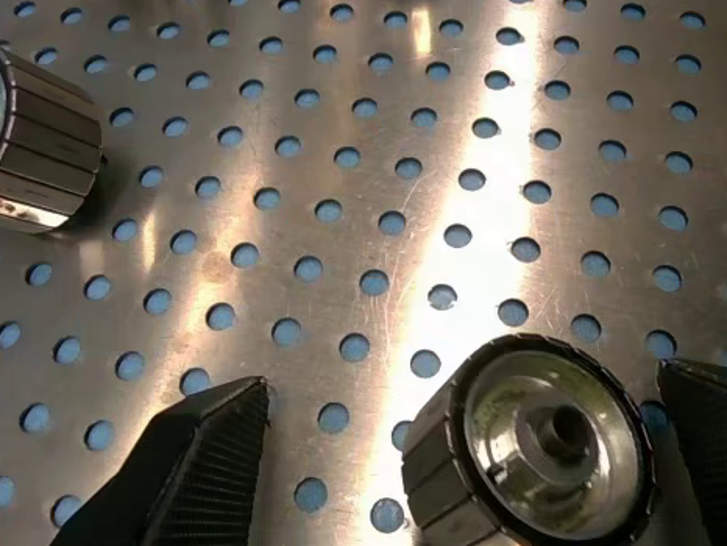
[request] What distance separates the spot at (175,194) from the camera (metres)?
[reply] 0.140 metres
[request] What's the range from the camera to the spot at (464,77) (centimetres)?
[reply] 14.6 centimetres
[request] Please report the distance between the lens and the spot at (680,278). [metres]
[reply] 0.116 metres
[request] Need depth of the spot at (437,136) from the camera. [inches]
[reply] 5.5 inches
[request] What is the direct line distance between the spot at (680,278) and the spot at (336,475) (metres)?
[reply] 0.076 metres
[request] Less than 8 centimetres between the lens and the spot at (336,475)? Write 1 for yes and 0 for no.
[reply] 0
